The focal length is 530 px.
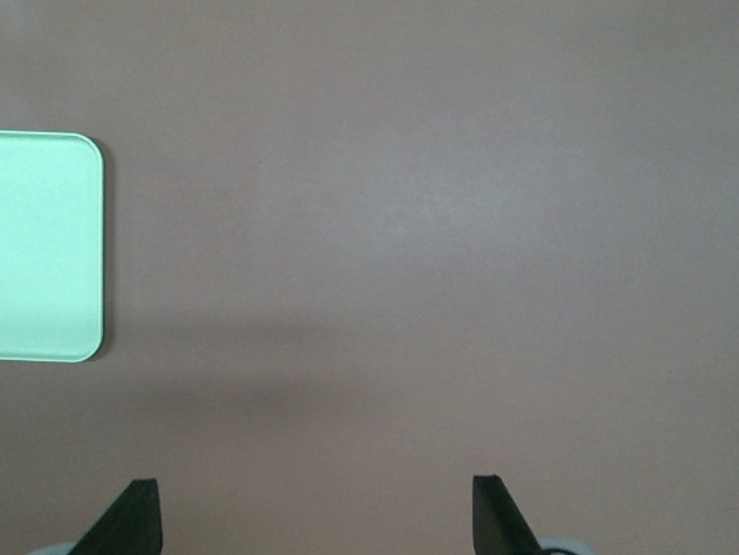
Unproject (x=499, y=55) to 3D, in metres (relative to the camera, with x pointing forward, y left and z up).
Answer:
(0.611, -0.147, 0.251)

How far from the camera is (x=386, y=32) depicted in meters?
0.607

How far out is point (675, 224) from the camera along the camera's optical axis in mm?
626

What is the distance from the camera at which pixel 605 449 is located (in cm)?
63.8

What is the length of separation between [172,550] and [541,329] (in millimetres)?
522

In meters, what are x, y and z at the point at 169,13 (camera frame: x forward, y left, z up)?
(0.600, 0.227, 0.300)

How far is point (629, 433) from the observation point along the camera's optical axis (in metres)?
0.638

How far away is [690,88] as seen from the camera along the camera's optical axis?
618mm

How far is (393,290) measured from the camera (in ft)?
2.042

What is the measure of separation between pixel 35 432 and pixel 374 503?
1.376ft

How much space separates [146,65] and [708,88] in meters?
0.641

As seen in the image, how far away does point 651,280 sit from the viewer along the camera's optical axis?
2.063 feet

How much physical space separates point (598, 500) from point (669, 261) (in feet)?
0.978

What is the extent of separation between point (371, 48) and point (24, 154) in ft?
1.372

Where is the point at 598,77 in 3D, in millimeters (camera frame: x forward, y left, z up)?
(615, -260, 227)

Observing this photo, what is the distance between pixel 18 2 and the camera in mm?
595

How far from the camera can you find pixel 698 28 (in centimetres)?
61.5

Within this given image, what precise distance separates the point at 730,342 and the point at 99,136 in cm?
77.6
